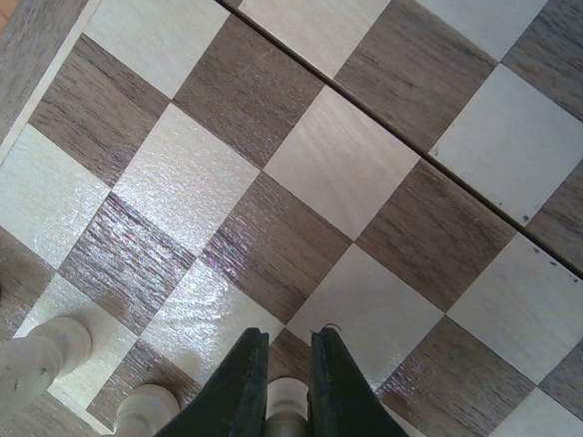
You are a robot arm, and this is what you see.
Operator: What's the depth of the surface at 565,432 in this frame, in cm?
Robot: Roughly 10 cm.
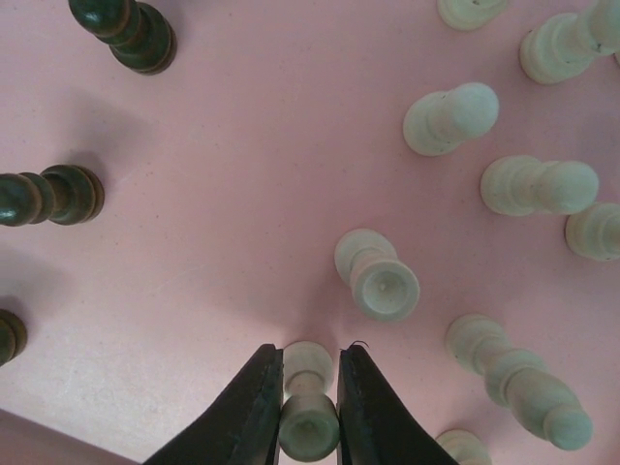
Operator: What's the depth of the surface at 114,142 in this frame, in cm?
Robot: Roughly 10 cm.
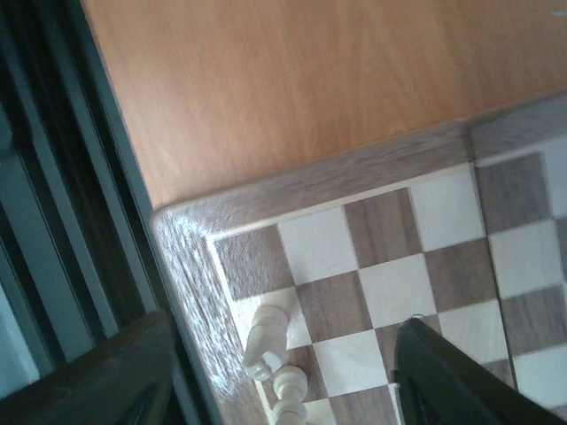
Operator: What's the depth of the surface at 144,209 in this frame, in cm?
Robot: Roughly 20 cm.
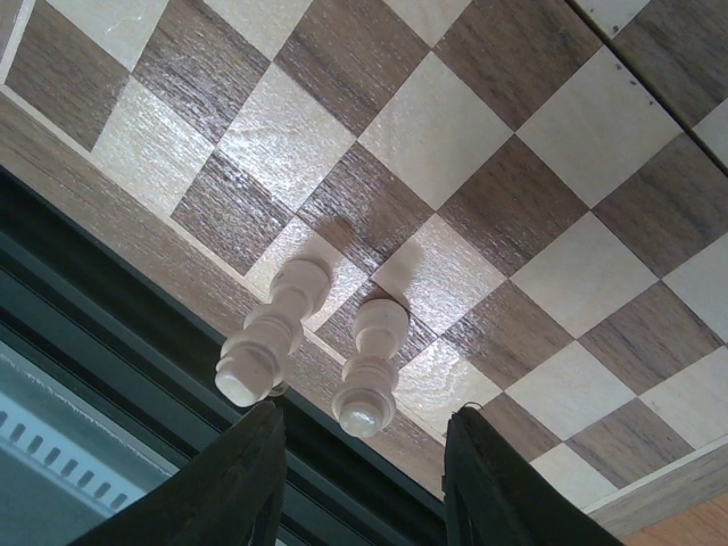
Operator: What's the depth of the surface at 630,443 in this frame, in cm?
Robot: Roughly 15 cm.
